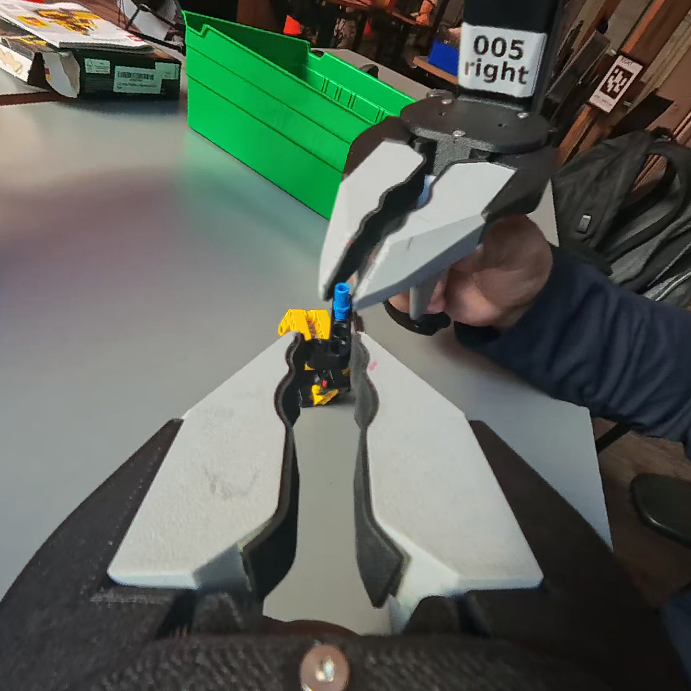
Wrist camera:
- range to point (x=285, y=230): 402 mm
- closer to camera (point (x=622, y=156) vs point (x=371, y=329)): point (x=371, y=329)
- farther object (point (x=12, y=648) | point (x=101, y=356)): point (x=101, y=356)
